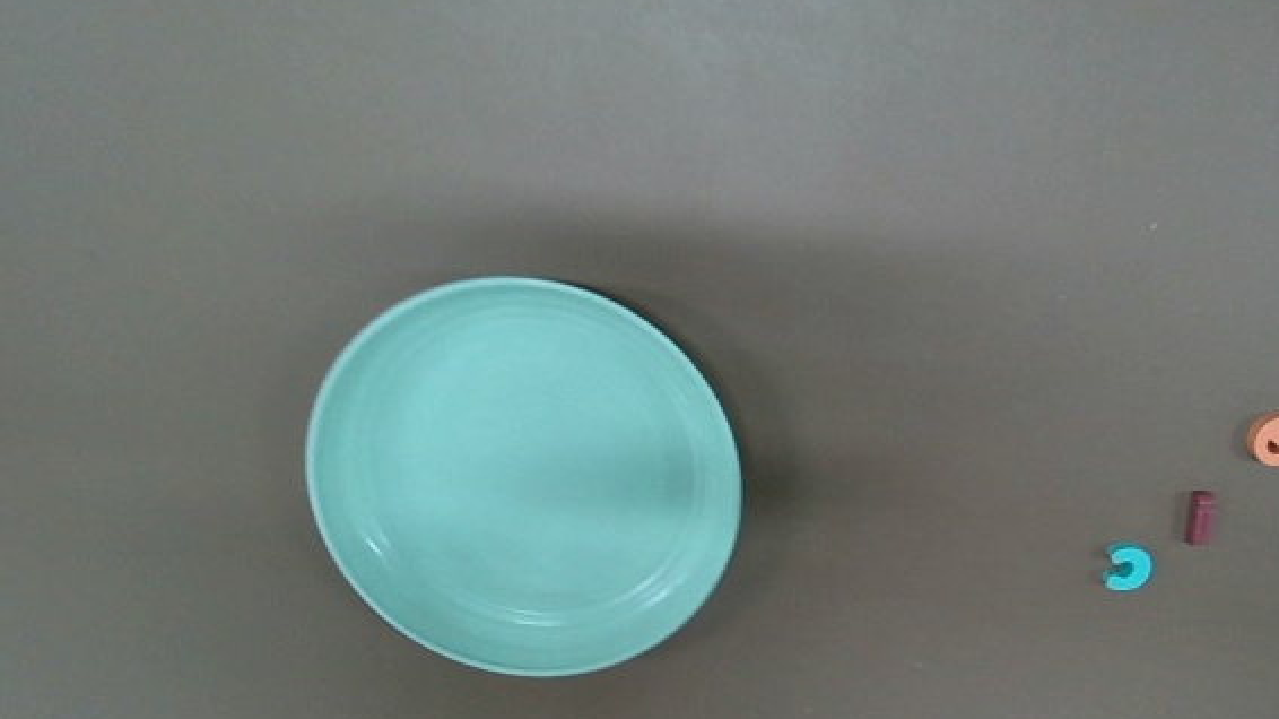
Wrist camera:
how wide would u say the round mint-green plate is
a. 19.6 cm
b. 5.1 cm
c. 10.0 cm
a
